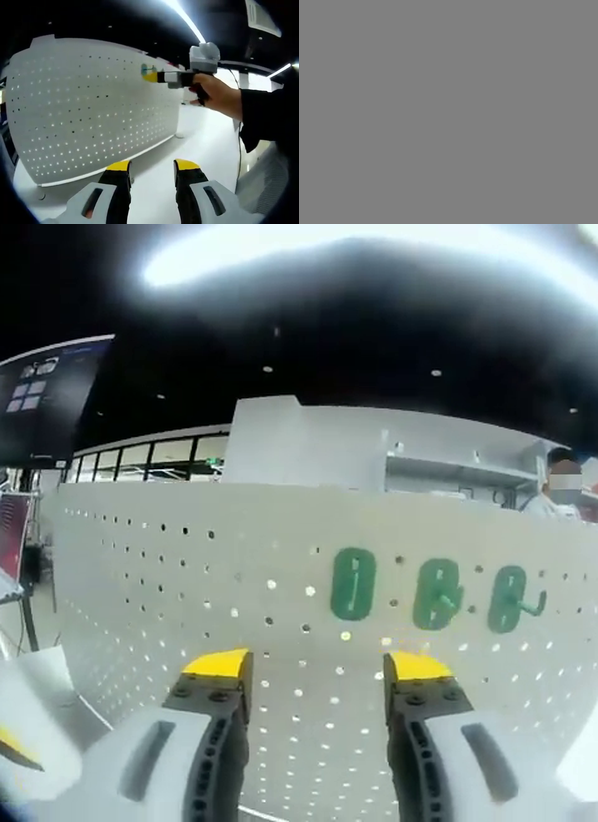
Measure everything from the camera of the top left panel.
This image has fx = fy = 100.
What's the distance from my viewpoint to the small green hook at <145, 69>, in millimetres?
It's roughly 314 millimetres from the lens.

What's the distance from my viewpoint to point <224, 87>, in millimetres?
It's roughly 146 millimetres from the lens.

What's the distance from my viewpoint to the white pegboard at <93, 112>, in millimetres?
It's roughly 220 millimetres from the lens.

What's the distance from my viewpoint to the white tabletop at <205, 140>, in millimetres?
It's roughly 480 millimetres from the lens.

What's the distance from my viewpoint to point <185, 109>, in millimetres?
It's roughly 1413 millimetres from the lens.

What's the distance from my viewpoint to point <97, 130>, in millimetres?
It's roughly 234 millimetres from the lens.

